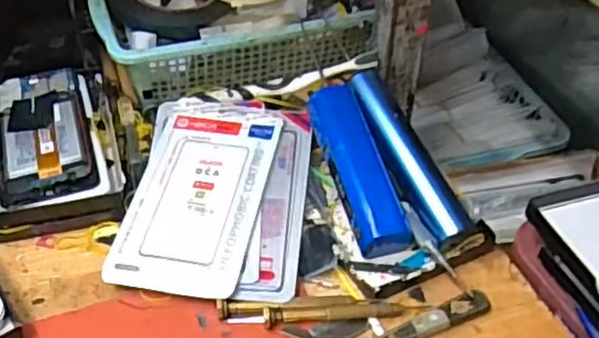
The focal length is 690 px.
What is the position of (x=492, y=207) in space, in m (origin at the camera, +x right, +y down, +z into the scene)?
(0.177, 0.037, 0.662)

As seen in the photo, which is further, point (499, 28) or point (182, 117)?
point (499, 28)

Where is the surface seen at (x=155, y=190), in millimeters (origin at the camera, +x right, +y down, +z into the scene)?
(-107, 16, 509)

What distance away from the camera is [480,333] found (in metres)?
0.450

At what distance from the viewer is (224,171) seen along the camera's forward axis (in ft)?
1.709

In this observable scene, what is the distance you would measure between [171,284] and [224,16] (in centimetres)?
27.3

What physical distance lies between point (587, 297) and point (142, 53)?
37.4 cm

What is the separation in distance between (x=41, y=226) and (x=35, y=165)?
0.155ft

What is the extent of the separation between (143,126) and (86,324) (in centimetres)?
19.1

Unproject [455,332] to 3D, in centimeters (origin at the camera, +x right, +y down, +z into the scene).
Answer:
(9.9, 10.5, 45.0)

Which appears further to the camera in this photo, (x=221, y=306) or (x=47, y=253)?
(x=47, y=253)

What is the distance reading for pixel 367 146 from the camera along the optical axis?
506 millimetres

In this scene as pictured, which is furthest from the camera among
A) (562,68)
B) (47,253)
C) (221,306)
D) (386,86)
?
(562,68)

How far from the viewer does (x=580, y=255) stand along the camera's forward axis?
0.481 metres

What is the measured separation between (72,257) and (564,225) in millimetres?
349

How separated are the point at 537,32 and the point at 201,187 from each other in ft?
1.617

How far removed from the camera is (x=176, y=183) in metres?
0.513

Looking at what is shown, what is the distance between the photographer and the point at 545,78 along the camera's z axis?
0.821 m

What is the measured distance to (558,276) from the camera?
0.505 m

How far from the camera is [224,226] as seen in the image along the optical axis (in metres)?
0.486

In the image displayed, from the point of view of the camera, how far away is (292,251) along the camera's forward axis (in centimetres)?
47.7

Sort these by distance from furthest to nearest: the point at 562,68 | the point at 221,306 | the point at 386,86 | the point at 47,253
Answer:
the point at 562,68 → the point at 386,86 → the point at 47,253 → the point at 221,306

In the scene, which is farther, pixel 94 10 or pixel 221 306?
pixel 94 10
